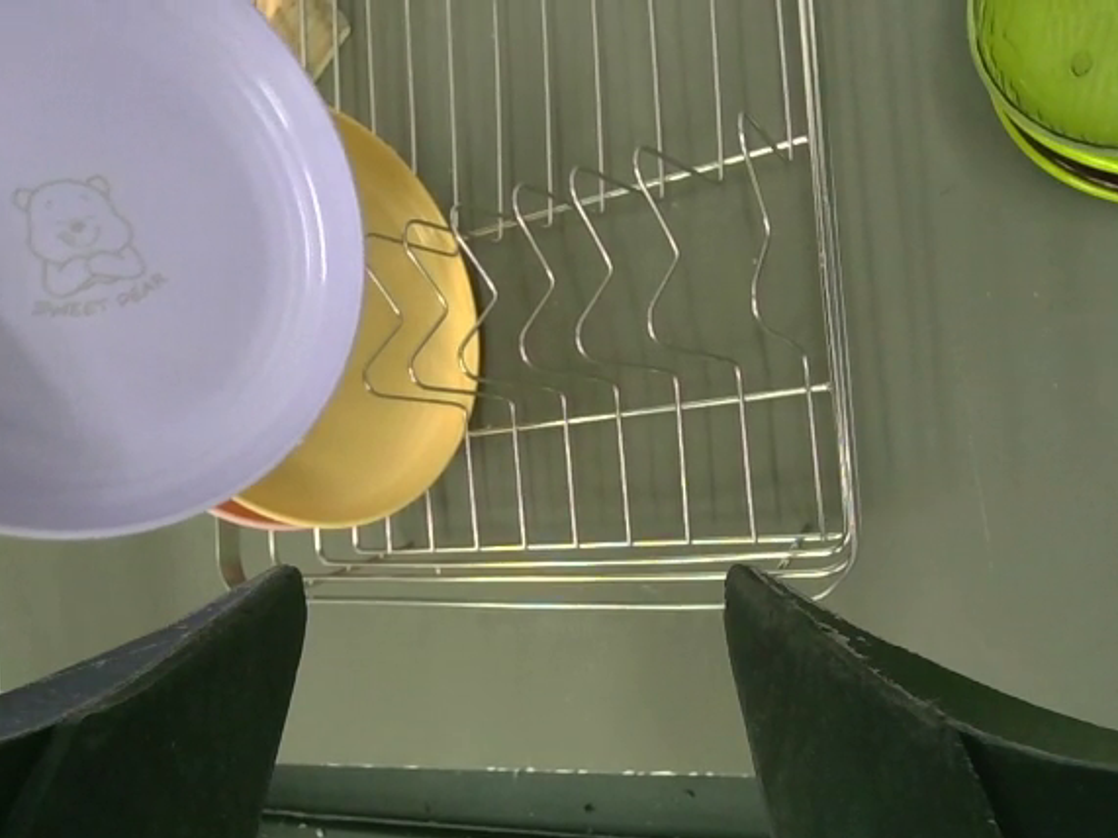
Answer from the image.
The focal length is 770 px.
<question>Distance of the rack at column 621, row 155 from the lens?</question>
<answer>0.401 metres</answer>
<question>Measured side to side, is the bear emblem at column 77, row 230 larger than 0.06 metres? True or false?</question>
<answer>false</answer>
<question>What distance is there between the lavender plate at column 134, row 308 and the orange-tan plate at column 382, row 441?</question>
<answer>0.140 metres</answer>
<question>which one is more distant the lavender plate at column 134, row 308 or the orange-tan plate at column 382, row 441</question>
<answer>the orange-tan plate</answer>
